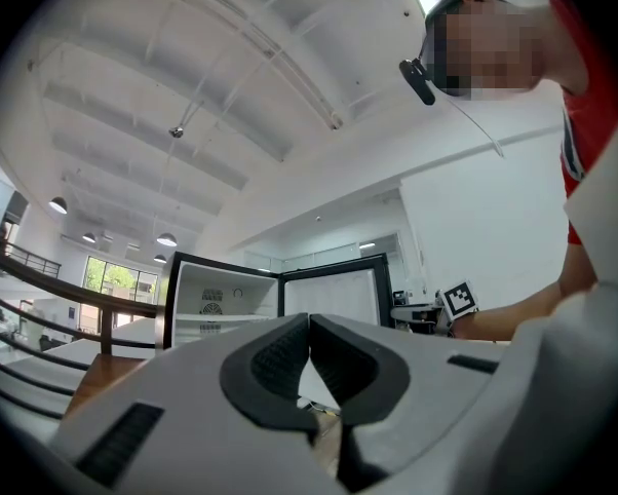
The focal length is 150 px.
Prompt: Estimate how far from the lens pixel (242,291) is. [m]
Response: Around 0.718 meters

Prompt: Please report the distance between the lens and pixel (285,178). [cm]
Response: Around 244.8 centimeters

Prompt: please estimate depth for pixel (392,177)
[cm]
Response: Around 133.4 centimeters

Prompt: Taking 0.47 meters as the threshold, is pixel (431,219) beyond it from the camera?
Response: Yep

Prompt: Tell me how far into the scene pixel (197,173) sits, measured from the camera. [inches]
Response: Around 115.8 inches

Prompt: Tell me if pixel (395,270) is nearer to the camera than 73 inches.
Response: Nope

